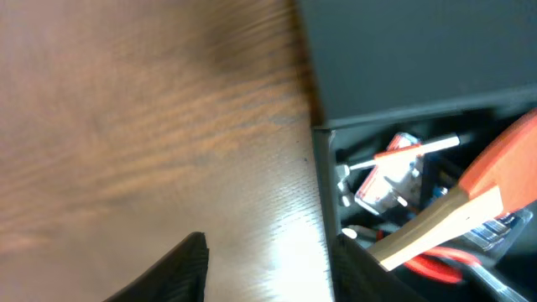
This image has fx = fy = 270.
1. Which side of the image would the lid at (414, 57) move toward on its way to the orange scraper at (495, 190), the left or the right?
right
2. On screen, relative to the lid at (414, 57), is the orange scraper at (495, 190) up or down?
down
